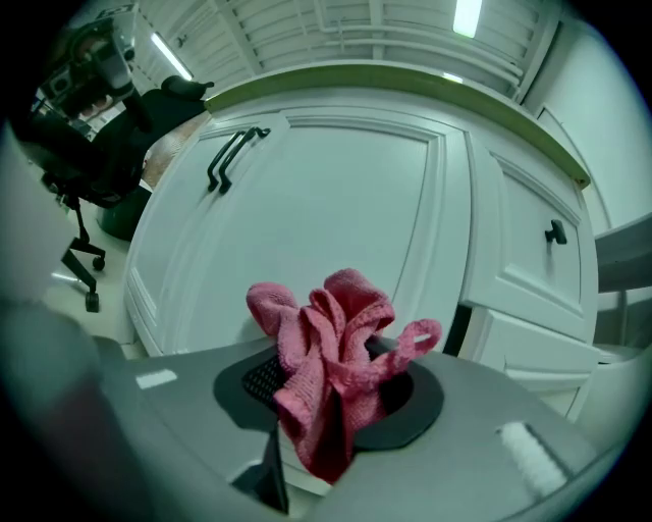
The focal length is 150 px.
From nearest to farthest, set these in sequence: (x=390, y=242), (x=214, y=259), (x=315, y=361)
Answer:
(x=315, y=361) < (x=390, y=242) < (x=214, y=259)

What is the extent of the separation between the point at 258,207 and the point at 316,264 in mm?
95

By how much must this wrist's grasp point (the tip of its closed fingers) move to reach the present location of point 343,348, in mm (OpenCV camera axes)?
(17, 2, -22)

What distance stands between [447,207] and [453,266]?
55 mm

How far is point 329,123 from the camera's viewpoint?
0.553 ft

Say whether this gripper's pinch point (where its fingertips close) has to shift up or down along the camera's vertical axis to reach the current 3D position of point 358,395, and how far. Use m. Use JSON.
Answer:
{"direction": "down", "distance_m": 0.017}

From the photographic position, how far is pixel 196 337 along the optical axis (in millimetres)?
136

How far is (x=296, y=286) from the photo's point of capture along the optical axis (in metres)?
0.13

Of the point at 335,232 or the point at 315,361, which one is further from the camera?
the point at 335,232

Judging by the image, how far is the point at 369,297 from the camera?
94 mm

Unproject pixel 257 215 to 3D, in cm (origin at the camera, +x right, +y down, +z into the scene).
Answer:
(-7.6, -4.5, 15.4)

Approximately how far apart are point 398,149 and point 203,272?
0.864ft

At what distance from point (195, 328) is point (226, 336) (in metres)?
0.06

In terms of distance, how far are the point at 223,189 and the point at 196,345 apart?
197 millimetres

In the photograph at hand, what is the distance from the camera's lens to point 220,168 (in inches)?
6.02

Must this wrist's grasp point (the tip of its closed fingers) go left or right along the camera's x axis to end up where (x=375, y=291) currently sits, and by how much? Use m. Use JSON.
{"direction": "right", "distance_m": 0.037}

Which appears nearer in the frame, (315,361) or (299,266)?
(315,361)

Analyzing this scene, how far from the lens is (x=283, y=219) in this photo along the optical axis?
0.480 feet

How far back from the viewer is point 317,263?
129 millimetres

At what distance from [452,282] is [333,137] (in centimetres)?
20.2

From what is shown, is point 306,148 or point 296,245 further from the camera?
point 306,148

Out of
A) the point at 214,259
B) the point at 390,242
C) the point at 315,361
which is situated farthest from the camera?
the point at 214,259

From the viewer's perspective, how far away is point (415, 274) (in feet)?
0.36

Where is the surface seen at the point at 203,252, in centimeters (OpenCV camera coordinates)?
(-15.1, -0.6, 15.7)

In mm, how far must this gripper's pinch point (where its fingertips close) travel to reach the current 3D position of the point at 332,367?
37

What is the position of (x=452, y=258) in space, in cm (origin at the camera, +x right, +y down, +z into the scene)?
(10.2, 0.1, 10.6)

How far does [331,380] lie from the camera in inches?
2.71
